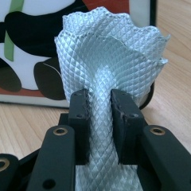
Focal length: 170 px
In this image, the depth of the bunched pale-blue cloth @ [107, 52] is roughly 3.7 in.
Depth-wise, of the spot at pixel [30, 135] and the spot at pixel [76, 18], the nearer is the spot at pixel [76, 18].
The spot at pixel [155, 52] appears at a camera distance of 3.5 in.
